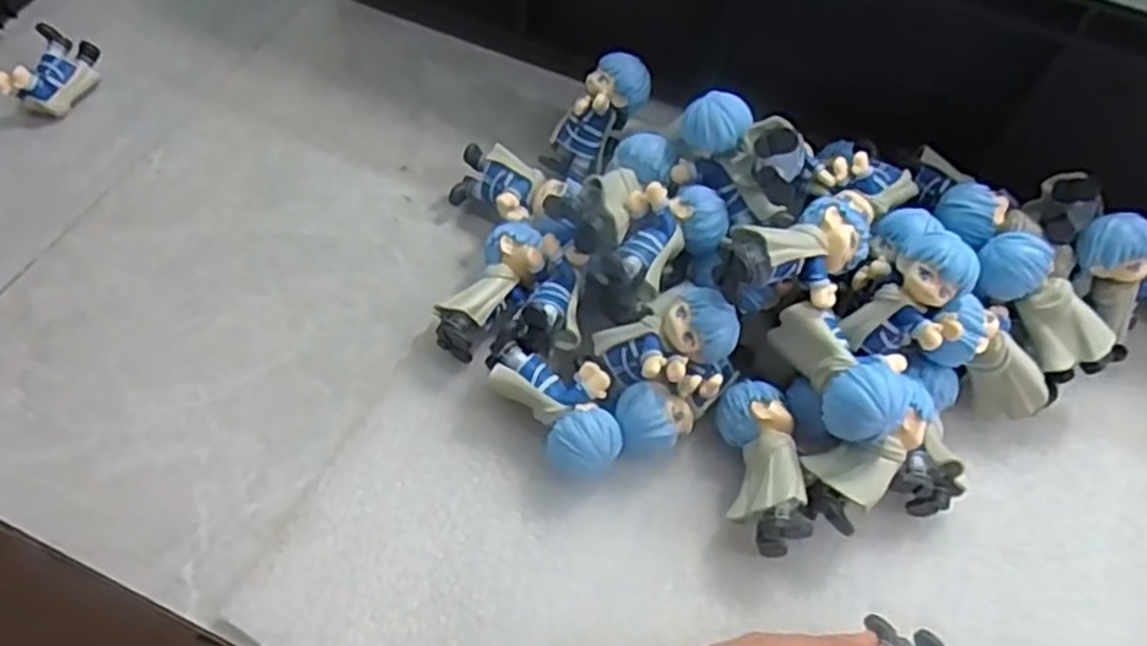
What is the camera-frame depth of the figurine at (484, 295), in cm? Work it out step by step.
Edges: (535, 227), (443, 349)
True span parallel to the image plane: about 6.3 cm
Apparent span = sqrt((535 - 443)^2 + (349 - 227)^2) = 153 px
Focal length: about 830 px
Distance = focal length * true span / apparent span = 830 * 6.3 / 153 = 34.2 cm
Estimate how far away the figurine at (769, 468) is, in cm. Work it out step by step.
Edges: (745, 379), (776, 557)
True span parallel to the image plane: about 6.7 cm
Apparent span = sqrt((776 - 745)^2 + (557 - 379)^2) = 181 px
Distance = focal length * true span / apparent span = 830 * 6.7 / 181 = 30.7 cm
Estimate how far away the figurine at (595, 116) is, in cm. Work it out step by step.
Edges: (638, 57), (561, 172)
True span parallel to the image plane: about 6.3 cm
Apparent span = sqrt((638 - 561)^2 + (172 - 57)^2) = 138 px
Distance = focal length * true span / apparent span = 830 * 6.3 / 138 = 37.9 cm
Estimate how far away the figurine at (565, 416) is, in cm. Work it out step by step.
Edges: (511, 341), (608, 467)
True span parallel to the image plane: about 6.1 cm
Apparent span = sqrt((608 - 511)^2 + (467 - 341)^2) = 159 px
Distance = focal length * true span / apparent span = 830 * 6.1 / 159 = 31.8 cm
